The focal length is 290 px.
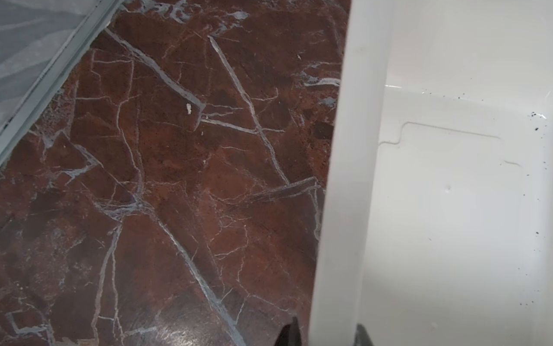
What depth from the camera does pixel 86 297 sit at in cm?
26.9

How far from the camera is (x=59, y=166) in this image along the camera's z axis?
27.8 centimetres

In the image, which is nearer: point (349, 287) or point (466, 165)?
point (349, 287)

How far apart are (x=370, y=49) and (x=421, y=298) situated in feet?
0.70

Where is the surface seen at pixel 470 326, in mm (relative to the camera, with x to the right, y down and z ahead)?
(160, 118, 215)

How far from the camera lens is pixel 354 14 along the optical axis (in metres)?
0.08

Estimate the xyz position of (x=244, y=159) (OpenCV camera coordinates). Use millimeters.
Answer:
(-26, -11, 262)

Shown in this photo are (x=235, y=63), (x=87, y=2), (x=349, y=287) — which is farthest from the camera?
(x=87, y=2)

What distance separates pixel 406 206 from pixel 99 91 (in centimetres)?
28.0

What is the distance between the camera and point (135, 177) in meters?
0.27

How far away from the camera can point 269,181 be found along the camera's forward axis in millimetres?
258

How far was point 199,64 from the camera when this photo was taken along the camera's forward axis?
27.2 centimetres

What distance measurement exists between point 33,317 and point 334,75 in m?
0.32

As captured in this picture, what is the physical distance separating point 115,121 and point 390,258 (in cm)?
26.0

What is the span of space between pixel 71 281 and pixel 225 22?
0.799ft

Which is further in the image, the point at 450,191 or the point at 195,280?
the point at 195,280

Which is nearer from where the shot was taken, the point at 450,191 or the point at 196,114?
the point at 450,191

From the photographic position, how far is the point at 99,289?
26.8 centimetres

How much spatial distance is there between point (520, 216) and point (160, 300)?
1.027 feet

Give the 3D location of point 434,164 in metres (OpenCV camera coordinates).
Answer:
(0.137, -0.007, 0.233)

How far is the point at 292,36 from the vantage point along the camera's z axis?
26.5 centimetres

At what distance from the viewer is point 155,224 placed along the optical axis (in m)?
0.27

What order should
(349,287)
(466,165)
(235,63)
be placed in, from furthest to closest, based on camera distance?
(235,63)
(466,165)
(349,287)
